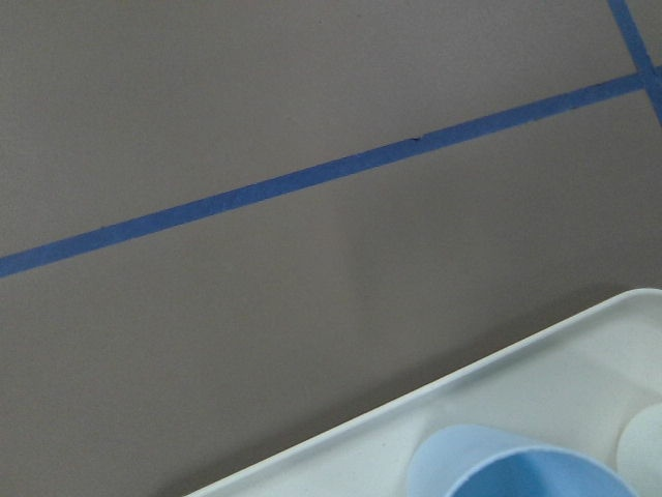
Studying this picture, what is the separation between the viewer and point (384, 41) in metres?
0.264

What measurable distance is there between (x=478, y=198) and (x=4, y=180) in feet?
0.809

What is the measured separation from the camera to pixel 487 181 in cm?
25.4

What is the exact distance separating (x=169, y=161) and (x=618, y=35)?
0.256 m

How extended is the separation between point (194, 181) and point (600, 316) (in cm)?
21.8

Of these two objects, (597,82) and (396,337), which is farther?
(597,82)

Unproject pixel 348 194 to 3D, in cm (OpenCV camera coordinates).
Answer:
(0.9, -3.0, 25.1)

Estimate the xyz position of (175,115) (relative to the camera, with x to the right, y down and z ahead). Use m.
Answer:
(-0.083, -0.072, 0.256)

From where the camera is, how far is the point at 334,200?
250 millimetres

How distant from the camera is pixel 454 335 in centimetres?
24.1

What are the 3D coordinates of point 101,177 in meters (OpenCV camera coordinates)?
(-0.119, -0.038, 0.250)

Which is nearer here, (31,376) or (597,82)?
(31,376)

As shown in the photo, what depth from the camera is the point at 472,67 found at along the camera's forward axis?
26.3 centimetres

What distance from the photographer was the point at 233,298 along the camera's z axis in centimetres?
24.2

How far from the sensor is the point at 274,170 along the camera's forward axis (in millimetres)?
252

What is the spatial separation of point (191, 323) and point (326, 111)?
0.131 metres

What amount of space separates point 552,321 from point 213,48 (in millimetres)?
230

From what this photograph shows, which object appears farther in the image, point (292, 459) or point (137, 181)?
point (137, 181)

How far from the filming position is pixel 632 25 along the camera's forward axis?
0.268 m

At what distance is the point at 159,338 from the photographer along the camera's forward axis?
23.8cm

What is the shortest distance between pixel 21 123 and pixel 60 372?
13.2 centimetres
